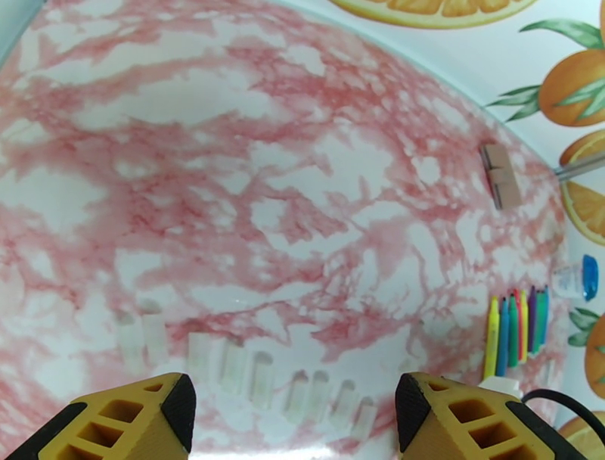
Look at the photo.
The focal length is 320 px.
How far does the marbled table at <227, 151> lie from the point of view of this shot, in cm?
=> It's 25.2 cm away.
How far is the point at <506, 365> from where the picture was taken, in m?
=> The depth is 0.376 m.
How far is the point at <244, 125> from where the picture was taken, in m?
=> About 0.263 m from the camera.
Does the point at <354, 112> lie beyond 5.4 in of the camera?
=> Yes.
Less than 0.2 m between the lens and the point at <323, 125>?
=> No.
